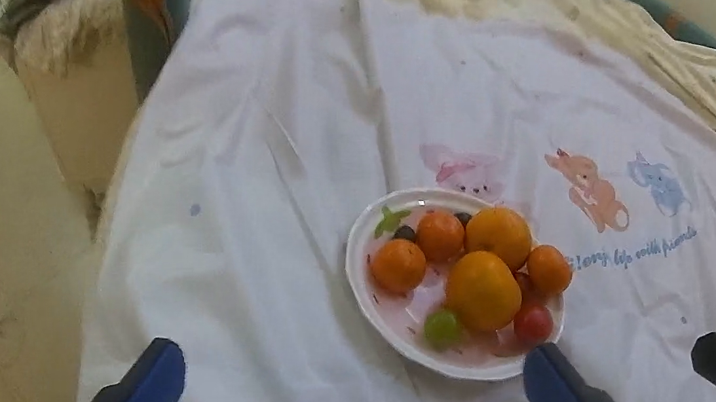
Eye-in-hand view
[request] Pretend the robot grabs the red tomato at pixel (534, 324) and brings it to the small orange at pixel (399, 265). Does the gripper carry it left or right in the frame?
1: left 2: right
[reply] 1
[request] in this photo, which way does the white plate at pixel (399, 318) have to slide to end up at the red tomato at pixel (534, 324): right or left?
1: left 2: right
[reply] 2
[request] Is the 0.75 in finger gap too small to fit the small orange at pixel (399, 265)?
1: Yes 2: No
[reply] 1
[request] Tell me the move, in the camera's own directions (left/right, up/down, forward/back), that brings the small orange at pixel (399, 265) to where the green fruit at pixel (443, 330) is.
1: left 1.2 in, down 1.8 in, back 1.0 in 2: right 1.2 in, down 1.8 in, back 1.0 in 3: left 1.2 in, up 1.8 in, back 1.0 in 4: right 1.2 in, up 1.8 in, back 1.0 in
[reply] 2
